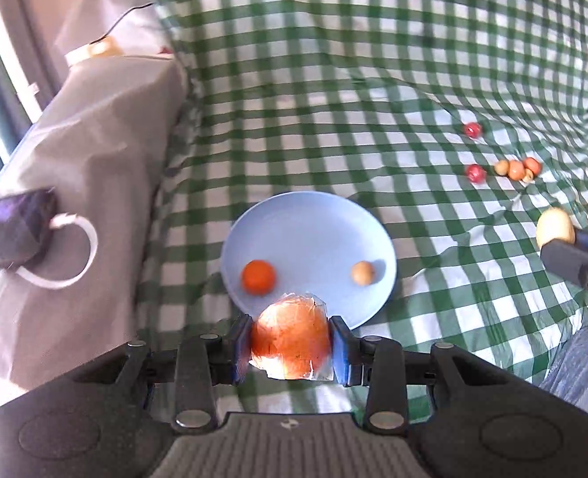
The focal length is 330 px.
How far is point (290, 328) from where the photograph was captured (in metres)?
0.13

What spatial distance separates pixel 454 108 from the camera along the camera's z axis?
0.55m

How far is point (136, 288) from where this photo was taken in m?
0.33

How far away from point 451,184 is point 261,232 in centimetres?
30.5

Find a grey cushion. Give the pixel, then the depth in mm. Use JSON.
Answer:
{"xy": [94, 146], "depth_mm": 295}

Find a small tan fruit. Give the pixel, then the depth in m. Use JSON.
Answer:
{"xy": [363, 273], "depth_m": 0.353}

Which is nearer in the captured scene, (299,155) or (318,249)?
(318,249)

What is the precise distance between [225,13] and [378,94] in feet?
1.08

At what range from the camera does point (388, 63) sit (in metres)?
0.58

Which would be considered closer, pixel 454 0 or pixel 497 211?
pixel 497 211

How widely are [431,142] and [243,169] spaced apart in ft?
1.06

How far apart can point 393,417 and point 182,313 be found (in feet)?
1.02

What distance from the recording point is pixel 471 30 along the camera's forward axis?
0.54m

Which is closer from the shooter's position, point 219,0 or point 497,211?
point 497,211

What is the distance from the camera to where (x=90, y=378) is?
70mm

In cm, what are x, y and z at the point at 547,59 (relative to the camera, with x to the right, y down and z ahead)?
(64.9, -46.0, 55.6)

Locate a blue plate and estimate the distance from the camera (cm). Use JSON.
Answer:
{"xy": [311, 230], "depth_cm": 40.1}

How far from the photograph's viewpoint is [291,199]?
0.41 meters

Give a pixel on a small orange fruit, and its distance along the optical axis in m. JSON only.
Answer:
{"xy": [259, 275], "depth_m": 0.339}

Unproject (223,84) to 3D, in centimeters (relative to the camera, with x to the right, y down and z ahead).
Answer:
(-13.4, -29.3, 56.8)

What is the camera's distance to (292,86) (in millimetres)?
572

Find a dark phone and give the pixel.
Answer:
(1, 230)
